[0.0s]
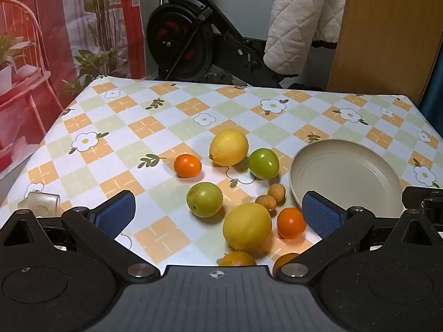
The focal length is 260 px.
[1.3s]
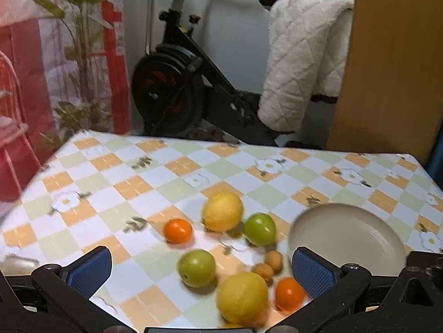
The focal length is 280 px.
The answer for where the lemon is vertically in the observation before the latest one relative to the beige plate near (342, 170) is down.
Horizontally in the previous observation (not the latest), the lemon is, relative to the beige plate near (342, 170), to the left.
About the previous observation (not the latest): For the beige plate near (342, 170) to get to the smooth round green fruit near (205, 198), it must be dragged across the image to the left.
